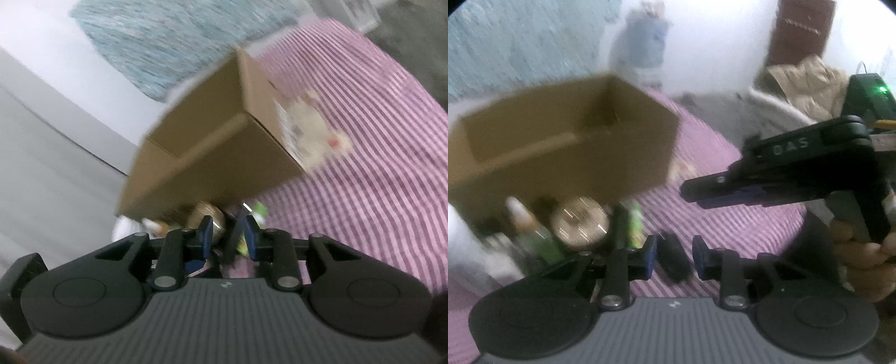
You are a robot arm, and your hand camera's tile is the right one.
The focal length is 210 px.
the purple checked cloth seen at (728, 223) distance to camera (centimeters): 29.3
